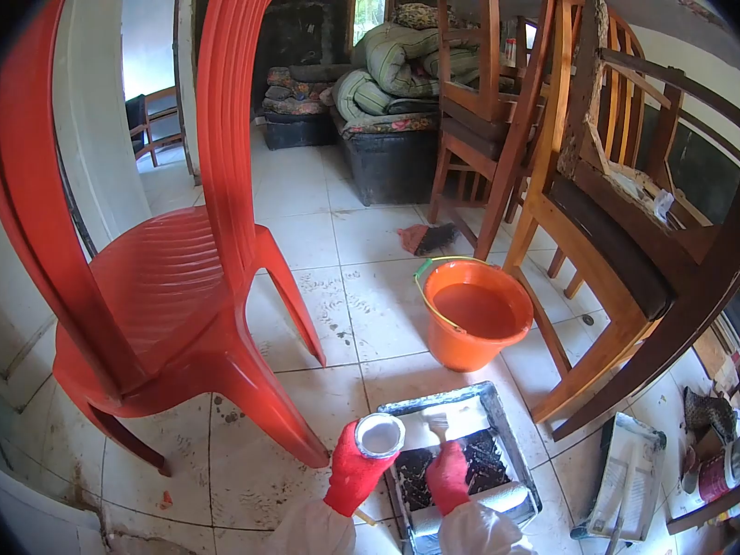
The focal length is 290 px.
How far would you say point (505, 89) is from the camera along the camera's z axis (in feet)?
3.267

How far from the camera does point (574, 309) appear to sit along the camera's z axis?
2.845ft

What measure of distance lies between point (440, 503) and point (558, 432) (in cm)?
39.5

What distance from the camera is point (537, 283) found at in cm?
100.4

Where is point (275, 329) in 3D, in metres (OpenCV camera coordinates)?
(-0.269, 0.146, 0.769)

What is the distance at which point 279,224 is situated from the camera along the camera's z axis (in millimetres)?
1212

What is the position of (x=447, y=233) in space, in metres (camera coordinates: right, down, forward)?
(0.317, -0.181, 1.138)

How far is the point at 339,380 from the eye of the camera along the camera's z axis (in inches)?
26.46

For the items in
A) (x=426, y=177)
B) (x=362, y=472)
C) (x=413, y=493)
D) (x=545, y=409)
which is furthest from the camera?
(x=426, y=177)

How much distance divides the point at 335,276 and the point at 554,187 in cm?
71.5

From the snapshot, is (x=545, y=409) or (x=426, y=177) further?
(x=426, y=177)

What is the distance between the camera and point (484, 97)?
608 mm

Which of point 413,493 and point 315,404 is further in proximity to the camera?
point 315,404

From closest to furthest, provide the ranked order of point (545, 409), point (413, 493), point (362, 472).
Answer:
point (362, 472), point (413, 493), point (545, 409)

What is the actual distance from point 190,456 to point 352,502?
45.2cm

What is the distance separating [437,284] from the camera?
26.05 inches

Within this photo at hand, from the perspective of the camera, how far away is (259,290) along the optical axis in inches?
34.60

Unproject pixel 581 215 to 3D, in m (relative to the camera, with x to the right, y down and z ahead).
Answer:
(0.418, -0.128, 0.445)

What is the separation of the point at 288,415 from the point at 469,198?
4.259 feet

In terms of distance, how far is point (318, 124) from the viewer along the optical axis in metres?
1.992

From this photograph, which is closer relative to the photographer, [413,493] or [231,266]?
[231,266]

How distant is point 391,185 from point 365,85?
1.605 ft

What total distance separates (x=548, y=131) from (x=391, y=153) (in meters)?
0.719
